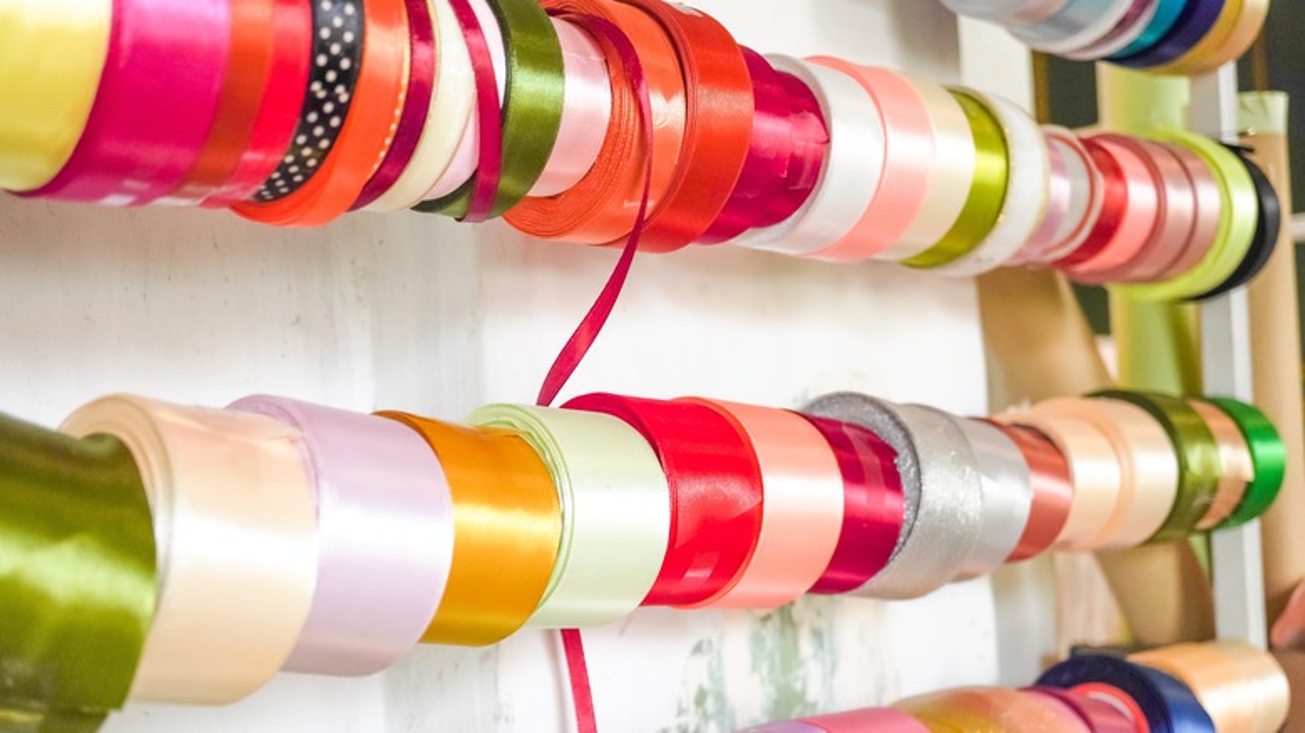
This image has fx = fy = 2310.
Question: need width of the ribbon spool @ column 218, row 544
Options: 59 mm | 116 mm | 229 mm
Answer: 59 mm

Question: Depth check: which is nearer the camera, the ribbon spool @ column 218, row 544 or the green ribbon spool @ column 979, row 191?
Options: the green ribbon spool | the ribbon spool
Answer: the ribbon spool

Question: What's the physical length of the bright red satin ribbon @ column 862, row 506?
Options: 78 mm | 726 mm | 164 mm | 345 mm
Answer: 78 mm

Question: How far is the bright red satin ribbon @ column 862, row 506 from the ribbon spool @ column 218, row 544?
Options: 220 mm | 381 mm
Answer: 381 mm

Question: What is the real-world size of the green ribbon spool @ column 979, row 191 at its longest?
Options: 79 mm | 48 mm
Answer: 79 mm

